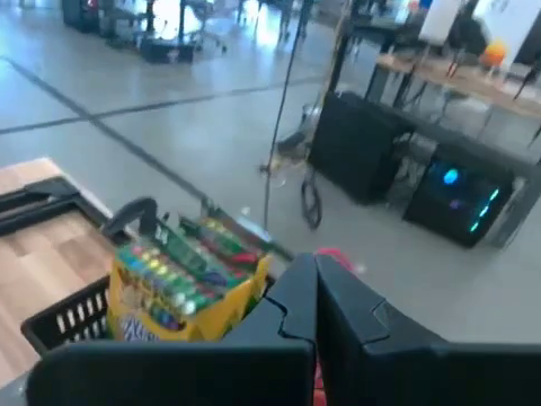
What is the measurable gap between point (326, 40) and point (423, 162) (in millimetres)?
2947

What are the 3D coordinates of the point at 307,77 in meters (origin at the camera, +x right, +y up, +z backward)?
(0.455, 1.545, -4.478)

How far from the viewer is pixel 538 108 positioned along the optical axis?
2.034 m

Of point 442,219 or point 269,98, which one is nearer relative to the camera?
point 442,219

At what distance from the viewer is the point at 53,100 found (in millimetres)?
2867

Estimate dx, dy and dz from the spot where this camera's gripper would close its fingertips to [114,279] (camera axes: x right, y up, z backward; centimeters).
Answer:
(-11.6, -3.0, -13.1)

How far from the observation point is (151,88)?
11.381 feet

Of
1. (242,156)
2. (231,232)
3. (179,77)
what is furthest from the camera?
(179,77)

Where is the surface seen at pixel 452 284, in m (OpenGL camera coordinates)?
(0.986, -0.443, -1.928)

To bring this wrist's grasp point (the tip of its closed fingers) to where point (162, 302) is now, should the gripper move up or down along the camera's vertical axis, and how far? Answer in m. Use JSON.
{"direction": "down", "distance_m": 0.040}

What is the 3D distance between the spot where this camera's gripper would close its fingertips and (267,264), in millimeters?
157

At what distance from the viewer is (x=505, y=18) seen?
2.475 metres

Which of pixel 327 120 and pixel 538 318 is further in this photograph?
pixel 327 120

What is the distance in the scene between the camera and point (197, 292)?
21.6cm

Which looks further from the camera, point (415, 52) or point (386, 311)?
point (415, 52)

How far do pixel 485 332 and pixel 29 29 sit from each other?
17.031 feet

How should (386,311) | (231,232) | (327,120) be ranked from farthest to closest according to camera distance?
1. (327,120)
2. (231,232)
3. (386,311)

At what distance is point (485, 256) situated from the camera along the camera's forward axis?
2210 mm

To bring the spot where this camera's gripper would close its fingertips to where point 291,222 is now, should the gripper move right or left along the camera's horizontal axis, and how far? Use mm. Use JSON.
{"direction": "right", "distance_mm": 108}

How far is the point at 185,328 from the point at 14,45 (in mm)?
4598

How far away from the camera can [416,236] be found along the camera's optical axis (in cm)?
225.3

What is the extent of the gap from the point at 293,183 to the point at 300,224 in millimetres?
461

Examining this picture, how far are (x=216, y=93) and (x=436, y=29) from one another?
2.137 m

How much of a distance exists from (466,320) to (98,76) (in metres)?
3.561

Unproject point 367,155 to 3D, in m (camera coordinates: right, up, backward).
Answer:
(0.621, 0.304, -2.300)

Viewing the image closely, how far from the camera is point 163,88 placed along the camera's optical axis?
11.570 feet

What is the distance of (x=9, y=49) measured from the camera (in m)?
3.588
